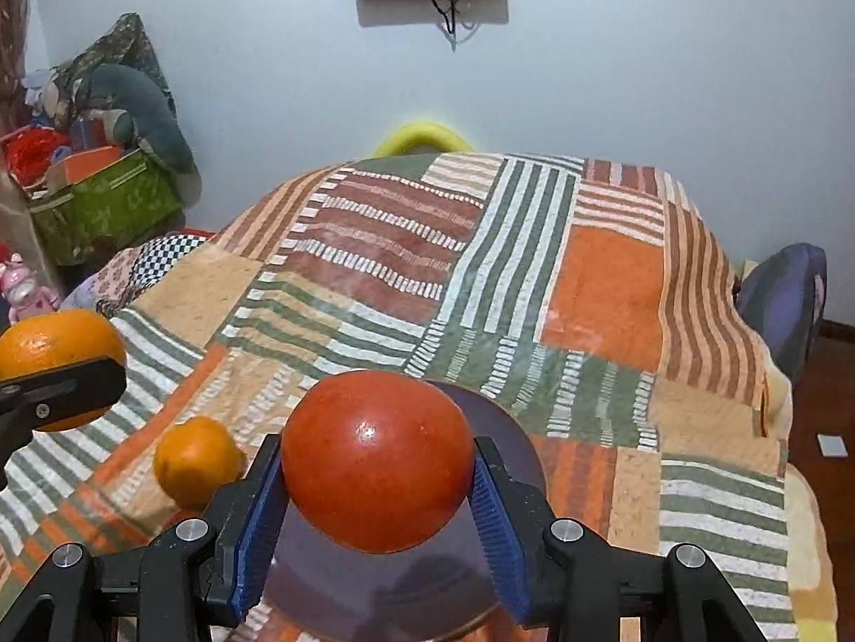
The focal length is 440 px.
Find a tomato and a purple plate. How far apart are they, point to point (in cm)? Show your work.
Tomato: pixel (378, 448), depth ≈ 9.1 cm
Purple plate: pixel (416, 597), depth ≈ 21.0 cm
Gap in the image plane ≈ 12.0 cm
Depth gap = 21.0 - 9.1 = 11.9 cm
Total distance = √(gap in the image plane² + depth gap²) = √(12.0² + 11.9²) = 16.9 cm
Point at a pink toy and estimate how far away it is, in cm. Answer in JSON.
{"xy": [27, 296], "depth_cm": 72.4}
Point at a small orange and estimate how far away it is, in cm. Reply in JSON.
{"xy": [198, 458], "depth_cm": 26.9}
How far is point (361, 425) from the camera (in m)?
0.094
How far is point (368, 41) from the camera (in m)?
1.011
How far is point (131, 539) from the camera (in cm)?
25.8
